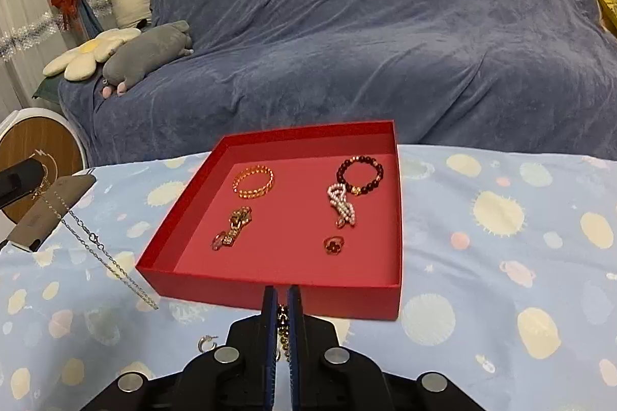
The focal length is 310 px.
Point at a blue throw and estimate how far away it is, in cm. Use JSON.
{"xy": [463, 35], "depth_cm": 72.4}
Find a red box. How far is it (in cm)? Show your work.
Location: (280, 250)
Opposite edges: (163, 220), (401, 220)
Size in pixels = 401 − 163 = 238 px
True size ≈ 25.2 cm
Distance = focal length × true size ÷ size in pixels = 310 × 25.2 ÷ 238 = 32.8 cm
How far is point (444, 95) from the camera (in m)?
0.675
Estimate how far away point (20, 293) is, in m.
0.359
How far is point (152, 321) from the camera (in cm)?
28.3
